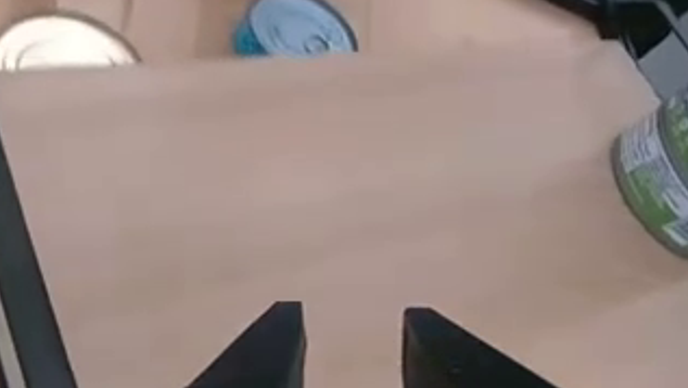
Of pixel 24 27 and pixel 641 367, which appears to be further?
pixel 24 27

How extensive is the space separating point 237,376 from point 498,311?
0.726ft

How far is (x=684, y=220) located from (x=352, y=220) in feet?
0.59

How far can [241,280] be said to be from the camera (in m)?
0.23

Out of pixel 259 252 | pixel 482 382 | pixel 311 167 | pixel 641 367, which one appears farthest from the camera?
pixel 641 367

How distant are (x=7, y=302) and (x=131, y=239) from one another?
0.208 feet

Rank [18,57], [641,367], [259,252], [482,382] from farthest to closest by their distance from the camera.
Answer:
[18,57] > [641,367] > [259,252] > [482,382]

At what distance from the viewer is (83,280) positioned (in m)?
0.20

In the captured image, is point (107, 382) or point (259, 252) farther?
point (259, 252)

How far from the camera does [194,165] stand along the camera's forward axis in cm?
24.5

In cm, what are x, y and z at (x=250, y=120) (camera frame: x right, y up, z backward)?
(-3.7, 2.8, -27.0)

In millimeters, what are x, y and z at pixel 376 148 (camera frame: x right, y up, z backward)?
(13, 19, -297)

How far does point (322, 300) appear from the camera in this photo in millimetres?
244

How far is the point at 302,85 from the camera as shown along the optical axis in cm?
29.4

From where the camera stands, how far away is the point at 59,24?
379mm

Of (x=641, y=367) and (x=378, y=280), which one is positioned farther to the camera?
(x=641, y=367)

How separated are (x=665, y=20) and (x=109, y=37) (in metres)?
0.63

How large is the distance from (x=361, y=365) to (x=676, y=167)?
0.650ft

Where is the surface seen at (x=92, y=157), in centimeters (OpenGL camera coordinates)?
(-8.3, 1.2, -22.6)

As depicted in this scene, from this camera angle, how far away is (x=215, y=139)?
256 millimetres

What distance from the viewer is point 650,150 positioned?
0.36 metres

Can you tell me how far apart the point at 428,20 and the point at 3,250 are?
0.53 metres

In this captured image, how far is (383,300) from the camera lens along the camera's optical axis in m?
0.26
